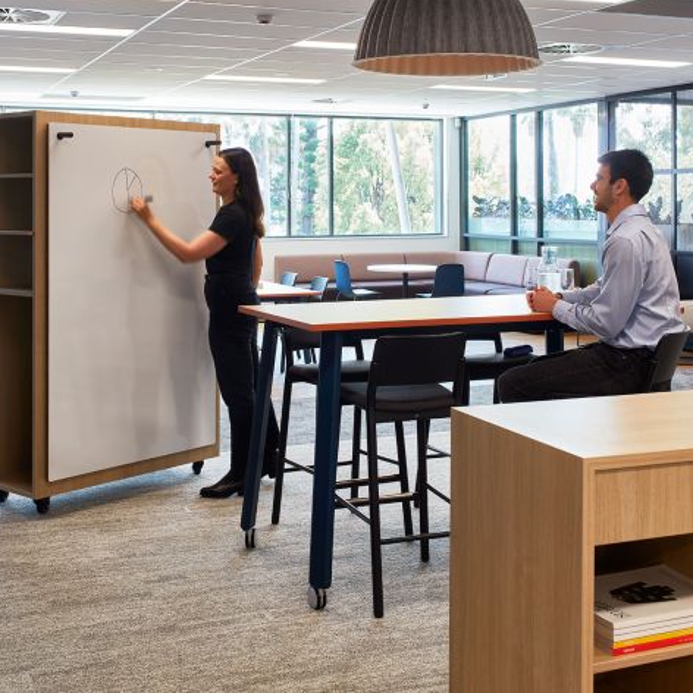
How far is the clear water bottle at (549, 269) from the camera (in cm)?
503.1
